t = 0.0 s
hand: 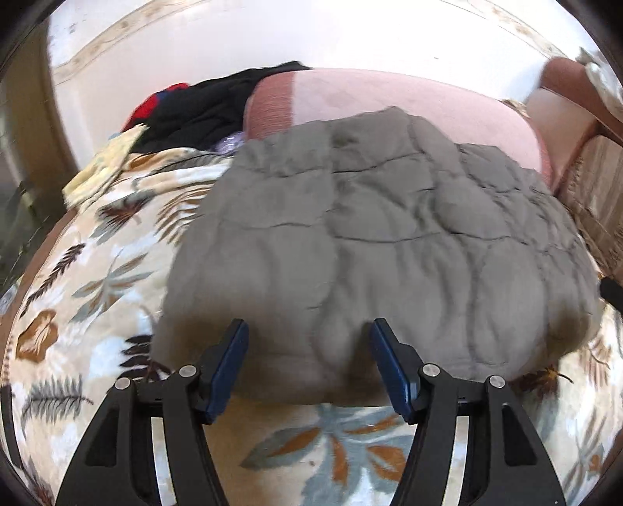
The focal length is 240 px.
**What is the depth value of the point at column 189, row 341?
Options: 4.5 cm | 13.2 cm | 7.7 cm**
13.2 cm

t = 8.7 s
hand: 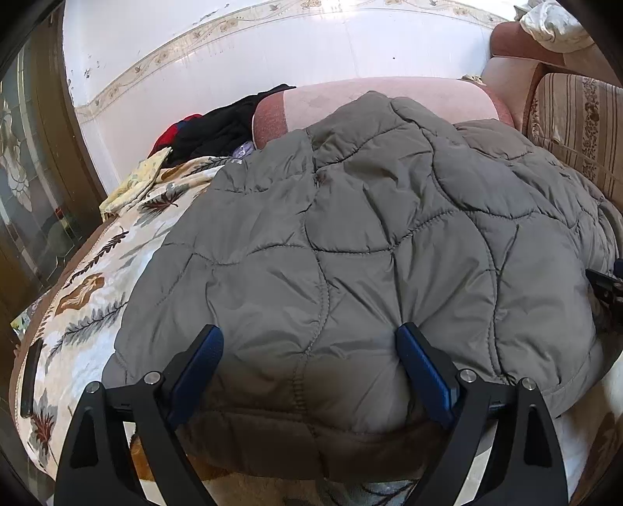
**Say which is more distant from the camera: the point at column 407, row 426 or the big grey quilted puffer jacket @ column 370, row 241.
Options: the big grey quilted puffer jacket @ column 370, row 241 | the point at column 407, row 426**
the big grey quilted puffer jacket @ column 370, row 241

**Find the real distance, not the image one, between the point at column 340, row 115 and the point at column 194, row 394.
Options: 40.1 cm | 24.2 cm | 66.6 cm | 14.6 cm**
24.2 cm

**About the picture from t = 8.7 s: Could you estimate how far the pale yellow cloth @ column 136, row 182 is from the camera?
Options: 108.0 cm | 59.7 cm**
59.7 cm

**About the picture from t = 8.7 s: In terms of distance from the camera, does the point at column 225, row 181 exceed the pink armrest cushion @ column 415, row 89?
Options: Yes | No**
No

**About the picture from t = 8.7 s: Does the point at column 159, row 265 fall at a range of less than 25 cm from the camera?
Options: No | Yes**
Yes

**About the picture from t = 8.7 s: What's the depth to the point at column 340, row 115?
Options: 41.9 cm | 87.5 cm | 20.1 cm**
20.1 cm

